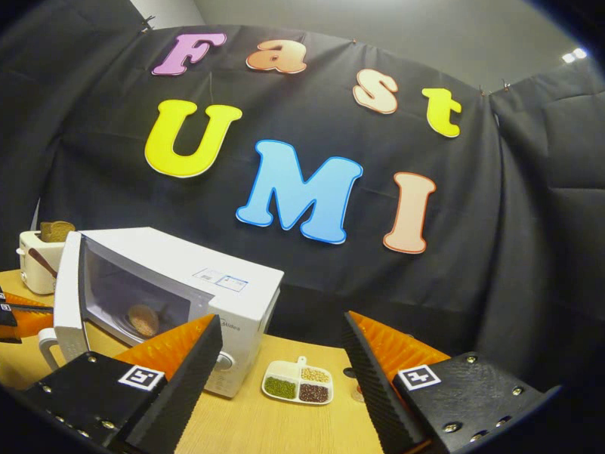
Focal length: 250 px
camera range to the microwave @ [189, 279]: 0.341 meters
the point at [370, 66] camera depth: 0.744 meters
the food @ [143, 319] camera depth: 0.399 meters
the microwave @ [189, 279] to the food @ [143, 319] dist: 0.216 meters
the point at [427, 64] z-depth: 0.752 meters
